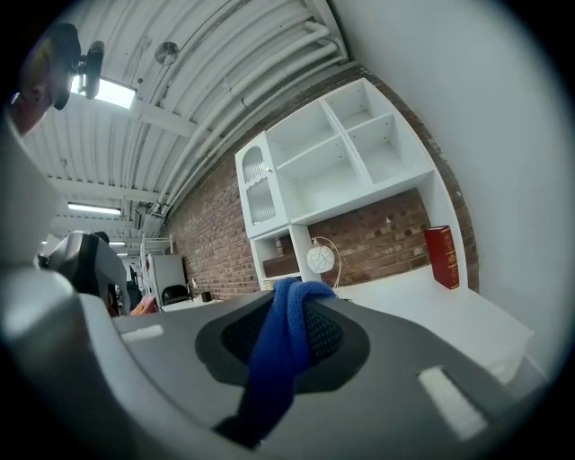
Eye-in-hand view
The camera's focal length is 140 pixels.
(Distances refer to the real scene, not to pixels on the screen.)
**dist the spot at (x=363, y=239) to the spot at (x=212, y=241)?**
~167.1 cm

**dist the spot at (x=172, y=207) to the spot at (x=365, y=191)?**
~363.5 cm

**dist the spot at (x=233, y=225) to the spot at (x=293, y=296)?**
~145.0 cm

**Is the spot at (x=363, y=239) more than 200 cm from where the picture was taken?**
no

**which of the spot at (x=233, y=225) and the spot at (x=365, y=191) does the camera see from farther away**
That's the spot at (x=233, y=225).

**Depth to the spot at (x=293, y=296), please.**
The camera is 8.6 cm from the spot at (x=293, y=296).

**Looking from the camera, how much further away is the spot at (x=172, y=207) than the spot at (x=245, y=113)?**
Approximately 140.6 cm.

